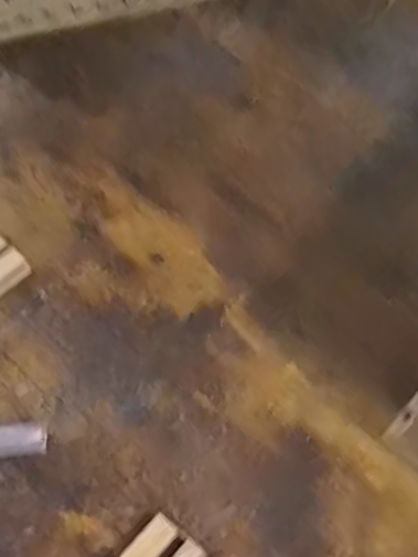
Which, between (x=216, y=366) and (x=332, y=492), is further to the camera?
(x=216, y=366)

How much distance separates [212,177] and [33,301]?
0.837ft

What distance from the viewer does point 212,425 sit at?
573mm

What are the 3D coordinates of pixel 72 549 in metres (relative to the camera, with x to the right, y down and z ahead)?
(-0.114, 0.226, 0.512)

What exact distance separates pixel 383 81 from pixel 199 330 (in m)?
0.388

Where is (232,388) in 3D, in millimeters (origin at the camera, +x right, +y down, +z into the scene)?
(20, 104, 594)

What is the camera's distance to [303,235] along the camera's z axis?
64.6 cm

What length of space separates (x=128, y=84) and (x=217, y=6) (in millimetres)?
206

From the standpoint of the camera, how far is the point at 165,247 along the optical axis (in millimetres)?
669

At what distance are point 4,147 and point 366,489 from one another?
20.96 inches

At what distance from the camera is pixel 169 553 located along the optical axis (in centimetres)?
49.3

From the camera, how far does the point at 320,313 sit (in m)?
0.625

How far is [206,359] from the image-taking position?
61.2cm

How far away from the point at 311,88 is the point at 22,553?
0.597 meters

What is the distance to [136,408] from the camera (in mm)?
582

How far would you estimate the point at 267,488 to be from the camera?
0.541 m

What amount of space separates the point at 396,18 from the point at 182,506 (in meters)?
0.654

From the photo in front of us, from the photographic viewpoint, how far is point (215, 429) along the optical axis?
0.571 meters

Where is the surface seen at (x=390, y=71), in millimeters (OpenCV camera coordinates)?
(211, -237, 807)
